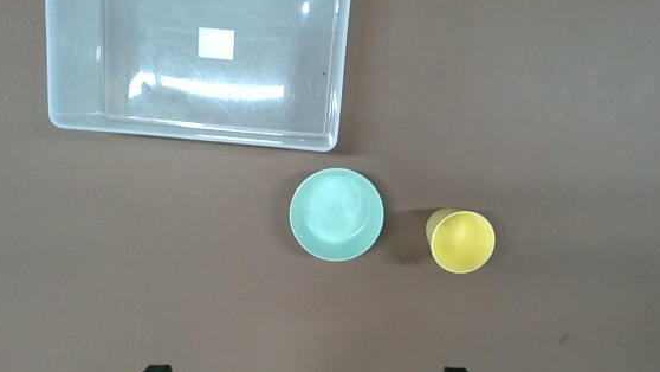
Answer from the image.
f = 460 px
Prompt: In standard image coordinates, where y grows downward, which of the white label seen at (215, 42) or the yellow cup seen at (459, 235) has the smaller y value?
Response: the white label

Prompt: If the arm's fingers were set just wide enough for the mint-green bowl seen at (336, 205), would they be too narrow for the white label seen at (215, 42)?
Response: no

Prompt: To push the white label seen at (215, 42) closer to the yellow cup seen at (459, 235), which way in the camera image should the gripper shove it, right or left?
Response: right

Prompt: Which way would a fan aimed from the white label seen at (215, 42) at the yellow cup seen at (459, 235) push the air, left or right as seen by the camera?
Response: right

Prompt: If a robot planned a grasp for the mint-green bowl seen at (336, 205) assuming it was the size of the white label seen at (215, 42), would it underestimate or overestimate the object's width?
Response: underestimate

